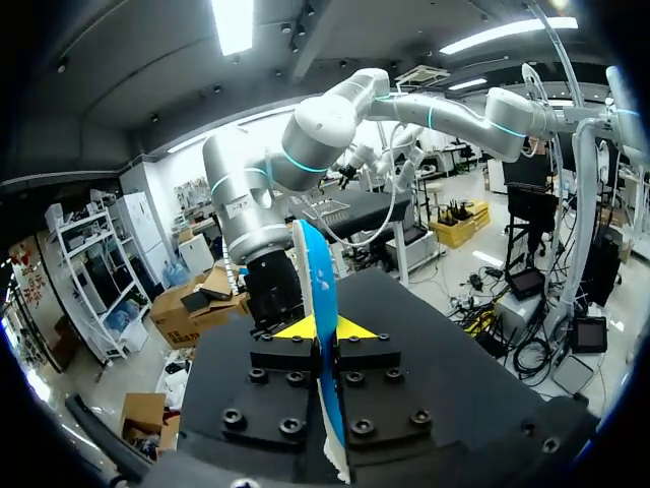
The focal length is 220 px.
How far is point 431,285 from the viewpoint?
5.406 ft

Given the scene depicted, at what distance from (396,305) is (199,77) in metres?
4.277

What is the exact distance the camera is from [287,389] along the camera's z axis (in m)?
0.060

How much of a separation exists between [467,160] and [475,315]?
19.477 feet

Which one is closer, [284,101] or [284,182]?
[284,182]

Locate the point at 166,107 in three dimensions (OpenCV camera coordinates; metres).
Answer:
(-3.204, -2.613, 2.746)

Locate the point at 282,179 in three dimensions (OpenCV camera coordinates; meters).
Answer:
(-0.076, -0.101, 0.353)

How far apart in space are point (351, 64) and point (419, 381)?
18.574ft

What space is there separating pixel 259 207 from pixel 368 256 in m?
1.957

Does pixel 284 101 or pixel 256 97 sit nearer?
pixel 256 97

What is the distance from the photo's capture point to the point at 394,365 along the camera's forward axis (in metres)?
0.073

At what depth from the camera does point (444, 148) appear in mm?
5119

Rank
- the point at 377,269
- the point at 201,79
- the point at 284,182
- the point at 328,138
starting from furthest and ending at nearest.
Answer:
the point at 201,79 > the point at 377,269 > the point at 284,182 > the point at 328,138

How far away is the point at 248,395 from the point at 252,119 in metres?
5.011

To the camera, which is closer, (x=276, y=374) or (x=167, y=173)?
(x=276, y=374)

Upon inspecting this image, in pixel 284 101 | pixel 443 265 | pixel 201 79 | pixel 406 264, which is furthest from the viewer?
pixel 284 101

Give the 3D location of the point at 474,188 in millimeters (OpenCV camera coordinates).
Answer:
(3104, -1049, 3651)

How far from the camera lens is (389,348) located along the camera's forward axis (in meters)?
0.076

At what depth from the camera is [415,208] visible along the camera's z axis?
6.781 ft

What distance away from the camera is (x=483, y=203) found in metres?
2.254

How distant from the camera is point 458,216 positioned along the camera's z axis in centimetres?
206.7

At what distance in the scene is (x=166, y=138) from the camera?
125.39 inches

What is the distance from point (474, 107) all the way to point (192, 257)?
8.661 meters
